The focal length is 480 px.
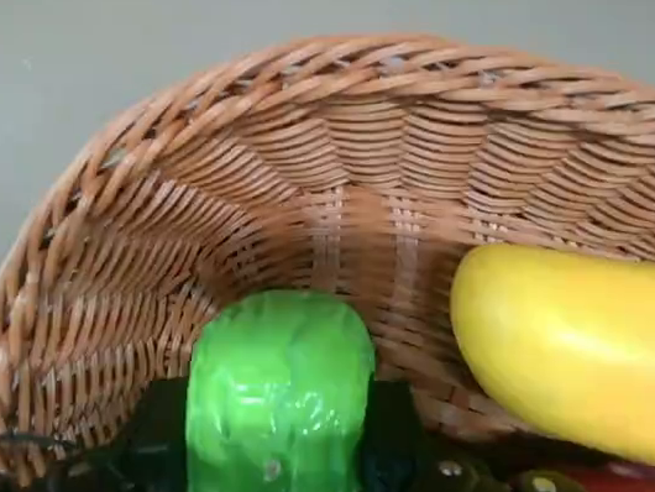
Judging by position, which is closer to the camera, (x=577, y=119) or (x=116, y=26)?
(x=577, y=119)

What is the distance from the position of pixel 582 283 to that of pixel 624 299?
0.040 feet

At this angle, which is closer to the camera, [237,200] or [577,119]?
[577,119]

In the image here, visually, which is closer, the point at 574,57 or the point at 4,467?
the point at 4,467

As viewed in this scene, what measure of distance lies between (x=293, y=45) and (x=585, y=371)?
0.406 feet

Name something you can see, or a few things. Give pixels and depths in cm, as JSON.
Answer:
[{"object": "apple", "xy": [279, 417], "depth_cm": 11.1}]

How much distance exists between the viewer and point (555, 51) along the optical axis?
0.639 feet

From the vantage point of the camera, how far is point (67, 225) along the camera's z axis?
0.133 meters

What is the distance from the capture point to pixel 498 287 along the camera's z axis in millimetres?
148

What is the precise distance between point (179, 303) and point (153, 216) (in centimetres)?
4.8

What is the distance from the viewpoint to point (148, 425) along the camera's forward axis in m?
0.112

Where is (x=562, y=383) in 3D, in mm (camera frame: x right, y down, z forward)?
(69, 41, 142)

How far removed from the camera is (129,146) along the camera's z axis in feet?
0.426

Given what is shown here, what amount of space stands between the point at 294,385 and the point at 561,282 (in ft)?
0.285

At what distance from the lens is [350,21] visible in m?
0.194

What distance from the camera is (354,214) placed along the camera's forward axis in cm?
18.8

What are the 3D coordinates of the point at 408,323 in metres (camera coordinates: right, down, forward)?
(0.032, 0.031, 0.190)

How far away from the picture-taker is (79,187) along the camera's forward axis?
0.131m
